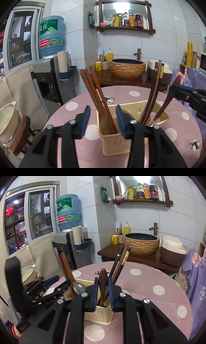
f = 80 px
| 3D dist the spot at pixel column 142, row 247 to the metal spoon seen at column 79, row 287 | 54.8 centimetres |
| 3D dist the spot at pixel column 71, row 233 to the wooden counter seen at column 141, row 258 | 65.6 centimetres |
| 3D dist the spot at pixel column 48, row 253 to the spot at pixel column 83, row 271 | 62.9 centimetres |
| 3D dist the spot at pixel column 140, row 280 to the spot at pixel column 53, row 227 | 107.2 centimetres |
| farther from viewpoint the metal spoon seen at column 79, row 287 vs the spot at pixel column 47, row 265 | the spot at pixel column 47, row 265 |
